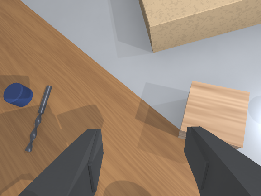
true distance the cylinder at (17, 94) to the cube at (217, 112) (inches) = 8.9
lens-to-cylinder at (17, 94) distance (inches) = 8.6
real distance the spot at pixel (104, 130) to the spot at pixel (105, 152) (inches) = 1.0
Distance (the spot at pixel (184, 139), the spot at pixel (247, 67)) (inches) = 4.3
sensor-to-spot at pixel (165, 190) distance (inches) = 6.6
Distance (the spot at pixel (60, 71), the spot at pixel (165, 190)) (inches) = 7.8
